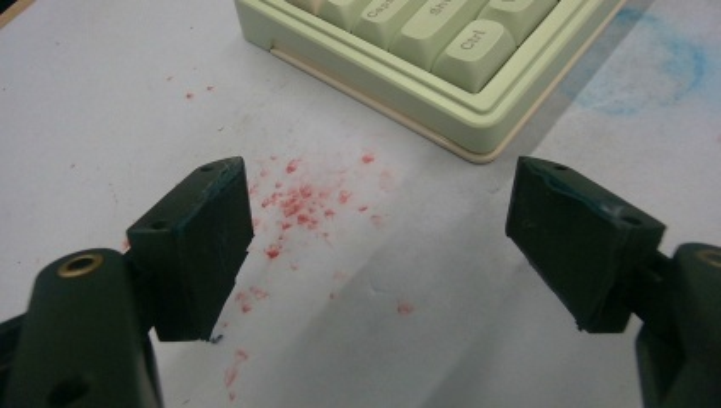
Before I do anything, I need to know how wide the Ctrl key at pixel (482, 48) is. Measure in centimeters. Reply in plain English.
Best guess: 1.6cm.
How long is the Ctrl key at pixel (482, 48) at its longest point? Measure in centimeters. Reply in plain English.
Estimated 2.3cm.
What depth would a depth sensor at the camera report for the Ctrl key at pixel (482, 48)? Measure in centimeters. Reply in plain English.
Its depth is about 11.3cm.
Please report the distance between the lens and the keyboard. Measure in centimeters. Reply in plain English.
It's roughly 11.5cm from the lens.
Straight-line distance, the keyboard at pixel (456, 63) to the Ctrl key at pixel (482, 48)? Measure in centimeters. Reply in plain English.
I'd say 0.9cm.
